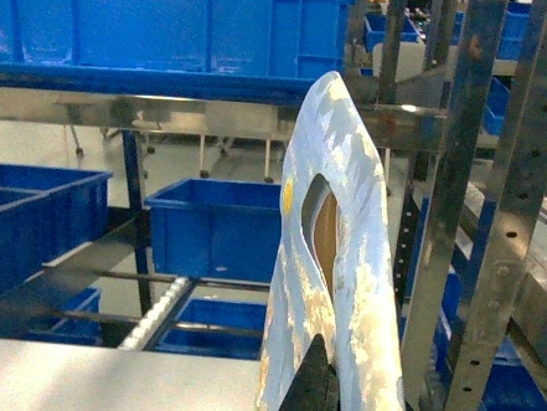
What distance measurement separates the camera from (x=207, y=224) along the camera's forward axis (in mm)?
1072

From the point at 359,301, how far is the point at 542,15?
0.52 metres

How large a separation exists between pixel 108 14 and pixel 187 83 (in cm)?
10.1

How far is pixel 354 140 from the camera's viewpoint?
0.10 metres

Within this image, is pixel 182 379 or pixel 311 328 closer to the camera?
pixel 311 328

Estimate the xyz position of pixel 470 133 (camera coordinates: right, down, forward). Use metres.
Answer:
(0.205, -0.075, 0.513)

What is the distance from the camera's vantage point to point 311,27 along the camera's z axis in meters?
0.50

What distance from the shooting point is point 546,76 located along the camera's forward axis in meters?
0.50

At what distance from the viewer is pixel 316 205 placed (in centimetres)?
12.6

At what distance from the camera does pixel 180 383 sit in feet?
2.04

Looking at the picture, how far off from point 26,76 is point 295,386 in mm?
589

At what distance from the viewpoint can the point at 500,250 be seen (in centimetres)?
57.9

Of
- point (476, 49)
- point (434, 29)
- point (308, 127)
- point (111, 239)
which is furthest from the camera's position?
point (111, 239)

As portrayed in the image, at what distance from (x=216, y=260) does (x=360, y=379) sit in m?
1.04

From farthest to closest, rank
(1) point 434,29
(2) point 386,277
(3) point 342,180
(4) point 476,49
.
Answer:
(1) point 434,29
(4) point 476,49
(3) point 342,180
(2) point 386,277

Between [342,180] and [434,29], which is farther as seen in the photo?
[434,29]

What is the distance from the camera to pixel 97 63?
52.5 centimetres

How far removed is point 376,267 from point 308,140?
68 millimetres

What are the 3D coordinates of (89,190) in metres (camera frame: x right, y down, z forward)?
(-0.468, -0.037, 1.290)

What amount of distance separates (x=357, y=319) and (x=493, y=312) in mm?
618

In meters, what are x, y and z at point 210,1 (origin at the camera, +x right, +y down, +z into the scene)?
(-0.061, -0.198, 0.498)

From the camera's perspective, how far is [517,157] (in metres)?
0.53
